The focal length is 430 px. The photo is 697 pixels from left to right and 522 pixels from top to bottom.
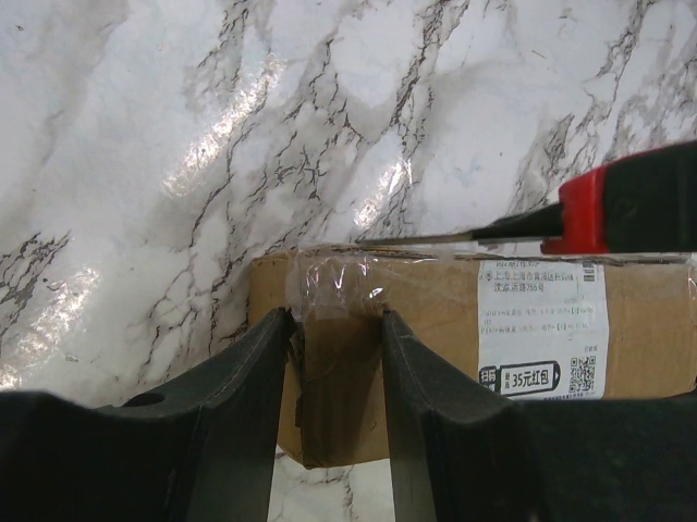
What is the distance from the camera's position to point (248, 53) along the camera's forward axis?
0.195m

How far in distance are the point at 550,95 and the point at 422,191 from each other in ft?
0.413

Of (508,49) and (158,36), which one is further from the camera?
(508,49)

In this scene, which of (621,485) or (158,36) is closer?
(621,485)

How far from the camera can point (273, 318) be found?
133mm

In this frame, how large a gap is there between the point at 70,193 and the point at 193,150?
2.00 inches

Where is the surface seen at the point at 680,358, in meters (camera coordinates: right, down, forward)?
(0.174, 0.049, 0.224)

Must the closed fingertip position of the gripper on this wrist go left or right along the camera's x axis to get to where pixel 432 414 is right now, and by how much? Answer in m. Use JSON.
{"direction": "right", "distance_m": 0.018}

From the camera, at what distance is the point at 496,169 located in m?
0.264

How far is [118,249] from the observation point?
17.4 centimetres

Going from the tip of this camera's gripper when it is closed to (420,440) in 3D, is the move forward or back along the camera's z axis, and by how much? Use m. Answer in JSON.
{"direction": "back", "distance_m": 0.087}

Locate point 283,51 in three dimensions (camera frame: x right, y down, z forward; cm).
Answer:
(-3.2, -10.2, 20.2)

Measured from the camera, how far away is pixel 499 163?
26.5 cm

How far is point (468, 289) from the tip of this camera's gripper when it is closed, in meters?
0.055

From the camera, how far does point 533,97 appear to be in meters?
0.276

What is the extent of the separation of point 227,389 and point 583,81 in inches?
12.77

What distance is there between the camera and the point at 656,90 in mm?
336

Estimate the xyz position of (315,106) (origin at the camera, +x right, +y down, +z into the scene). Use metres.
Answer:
(-0.018, -0.079, 0.210)

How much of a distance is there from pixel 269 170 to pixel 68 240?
8.8 centimetres

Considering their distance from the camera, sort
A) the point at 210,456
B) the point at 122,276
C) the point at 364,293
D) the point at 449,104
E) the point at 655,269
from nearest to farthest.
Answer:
the point at 210,456 → the point at 364,293 → the point at 122,276 → the point at 655,269 → the point at 449,104

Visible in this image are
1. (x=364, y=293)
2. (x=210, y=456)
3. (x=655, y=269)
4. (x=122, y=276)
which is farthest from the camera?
(x=655, y=269)

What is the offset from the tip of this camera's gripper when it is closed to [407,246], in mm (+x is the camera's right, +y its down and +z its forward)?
(38, -30, 88)

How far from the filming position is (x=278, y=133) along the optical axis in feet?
0.664

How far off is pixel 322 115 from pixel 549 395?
16.7 cm

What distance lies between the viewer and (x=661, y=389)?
0.217m

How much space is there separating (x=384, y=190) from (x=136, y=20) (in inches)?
5.31

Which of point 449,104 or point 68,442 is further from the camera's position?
point 449,104
